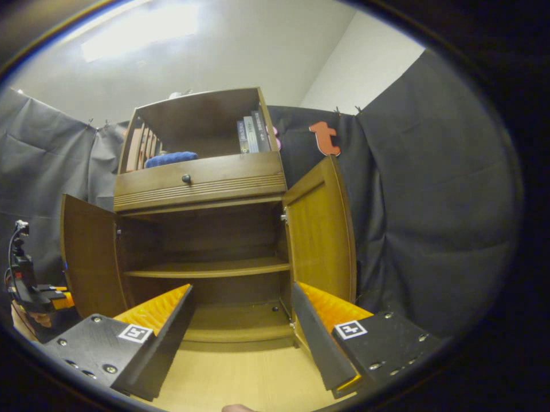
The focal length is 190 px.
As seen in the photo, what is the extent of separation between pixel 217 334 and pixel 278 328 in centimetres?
19.8

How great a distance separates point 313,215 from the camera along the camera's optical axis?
320 mm

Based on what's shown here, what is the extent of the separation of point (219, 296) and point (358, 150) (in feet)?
4.036

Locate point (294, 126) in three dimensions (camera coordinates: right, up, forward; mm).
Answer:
(135, 535, 995)

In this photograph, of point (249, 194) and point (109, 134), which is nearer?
point (249, 194)

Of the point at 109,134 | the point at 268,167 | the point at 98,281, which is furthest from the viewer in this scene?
the point at 109,134

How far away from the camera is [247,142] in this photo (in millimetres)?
636

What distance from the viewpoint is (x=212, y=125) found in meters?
0.777

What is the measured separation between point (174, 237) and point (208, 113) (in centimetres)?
65.5

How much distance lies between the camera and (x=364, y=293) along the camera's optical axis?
900 millimetres

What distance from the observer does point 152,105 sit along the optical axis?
1.729ft

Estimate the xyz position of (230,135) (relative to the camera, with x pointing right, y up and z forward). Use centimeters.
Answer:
(-22.5, 42.9, 88.5)

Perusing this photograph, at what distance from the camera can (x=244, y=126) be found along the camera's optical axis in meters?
0.652

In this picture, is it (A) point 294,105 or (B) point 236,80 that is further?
(A) point 294,105

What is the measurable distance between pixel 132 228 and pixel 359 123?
1513mm

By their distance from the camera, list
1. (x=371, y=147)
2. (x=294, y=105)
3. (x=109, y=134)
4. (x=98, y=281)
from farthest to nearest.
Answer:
(x=294, y=105)
(x=371, y=147)
(x=109, y=134)
(x=98, y=281)

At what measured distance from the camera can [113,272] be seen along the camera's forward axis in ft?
0.998

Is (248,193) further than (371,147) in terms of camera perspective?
No

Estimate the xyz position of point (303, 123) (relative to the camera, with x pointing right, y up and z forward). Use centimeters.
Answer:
(19.8, 57.2, 101.8)

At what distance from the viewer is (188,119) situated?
690 mm

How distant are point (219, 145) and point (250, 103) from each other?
303 millimetres

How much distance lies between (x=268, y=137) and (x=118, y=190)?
518 millimetres

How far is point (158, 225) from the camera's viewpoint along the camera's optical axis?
669mm
